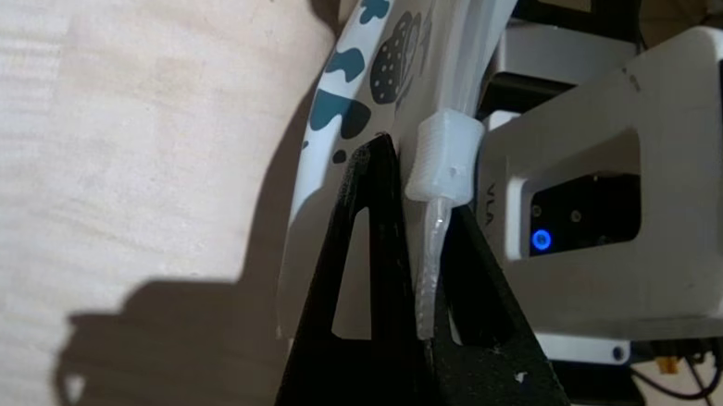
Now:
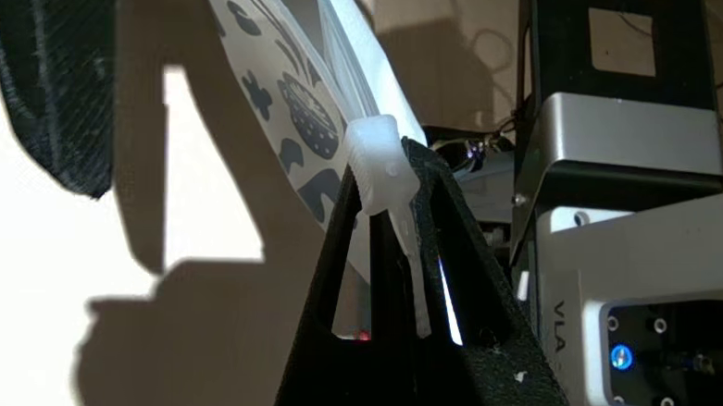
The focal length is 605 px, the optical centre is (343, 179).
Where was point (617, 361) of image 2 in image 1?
[538, 242]
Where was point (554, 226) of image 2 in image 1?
[492, 125]
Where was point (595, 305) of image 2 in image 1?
[517, 181]
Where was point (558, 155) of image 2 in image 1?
[500, 68]
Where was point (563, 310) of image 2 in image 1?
[493, 190]
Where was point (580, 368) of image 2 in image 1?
[502, 234]
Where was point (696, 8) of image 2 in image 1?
out of view
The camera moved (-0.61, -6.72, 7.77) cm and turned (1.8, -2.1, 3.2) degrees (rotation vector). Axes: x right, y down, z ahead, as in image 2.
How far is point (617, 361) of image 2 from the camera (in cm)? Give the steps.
Match in image 1: (538, 242)
Lens distortion: small
Corrected for the turn = (538, 242) rotated by (-1.8, 2.1, -3.2) degrees = (567, 250)
Parallax in y = 250 - 361 = -111 px
Pixels from centre = 250 - 179 = 71 px
Depth = (focal length * move down - pixels from centre * move ahead) / parallax = (605 * (-6.72) - 71 * 7.77) / (-111) = (-4065.6 - 551.67) / (-111) = -4617.27 / (-111) = 41.6 cm
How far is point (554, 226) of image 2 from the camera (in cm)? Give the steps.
Match in image 1: (492, 125)
Lens distortion: small
Corrected for the turn = (492, 125) rotated by (-1.8, 2.1, -3.2) degrees = (513, 135)
Parallax in y = 135 - 226 = -91 px
Pixels from centre = 135 - 179 = -44 px
Depth = (focal length * move down - pixels from centre * move ahead) / parallax = (605 * (-6.72) - (-44) * 7.77) / (-91) = (-4065.6 - (-341.88)) / (-91) = -3723.72 / (-91) = 40.9 cm
